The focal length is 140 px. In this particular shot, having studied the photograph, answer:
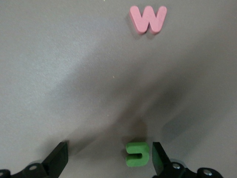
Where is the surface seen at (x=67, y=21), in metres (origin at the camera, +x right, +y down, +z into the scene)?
(-0.050, -0.066, 0.135)

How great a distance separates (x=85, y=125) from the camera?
0.483 ft

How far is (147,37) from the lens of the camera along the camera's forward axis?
0.145 m

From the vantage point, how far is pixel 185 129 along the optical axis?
16.1 cm

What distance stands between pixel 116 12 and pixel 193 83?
110 millimetres

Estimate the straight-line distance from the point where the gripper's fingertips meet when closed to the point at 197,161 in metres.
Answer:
0.103

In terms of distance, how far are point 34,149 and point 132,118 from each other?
104mm

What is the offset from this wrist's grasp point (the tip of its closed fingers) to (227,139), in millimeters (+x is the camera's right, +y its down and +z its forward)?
(138, -5, 4)

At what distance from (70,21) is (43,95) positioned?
0.076 m

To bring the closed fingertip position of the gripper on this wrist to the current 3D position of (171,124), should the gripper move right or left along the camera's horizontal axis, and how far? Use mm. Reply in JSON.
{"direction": "right", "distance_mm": 68}

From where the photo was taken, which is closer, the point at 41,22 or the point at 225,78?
the point at 41,22

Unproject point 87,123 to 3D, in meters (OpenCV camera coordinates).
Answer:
(-0.033, 0.033, 0.147)

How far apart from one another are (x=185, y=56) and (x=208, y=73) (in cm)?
3.4

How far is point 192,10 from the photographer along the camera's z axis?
0.148m

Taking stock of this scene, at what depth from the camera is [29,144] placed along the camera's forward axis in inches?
5.60

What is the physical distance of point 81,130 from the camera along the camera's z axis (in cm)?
14.7

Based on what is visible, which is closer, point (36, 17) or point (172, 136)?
point (36, 17)

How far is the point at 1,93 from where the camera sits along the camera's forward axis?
135 mm

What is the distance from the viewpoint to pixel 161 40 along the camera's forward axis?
5.80 inches

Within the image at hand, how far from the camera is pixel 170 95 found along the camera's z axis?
6.09 inches

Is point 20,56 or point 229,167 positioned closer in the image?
point 20,56

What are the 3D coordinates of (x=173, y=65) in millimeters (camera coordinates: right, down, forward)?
(57, -26, 152)

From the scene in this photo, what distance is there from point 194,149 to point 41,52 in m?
0.195

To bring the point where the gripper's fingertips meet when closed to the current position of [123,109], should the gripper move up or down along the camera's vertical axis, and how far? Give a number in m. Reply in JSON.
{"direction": "up", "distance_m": 0.042}

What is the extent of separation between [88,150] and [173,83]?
11.4 cm
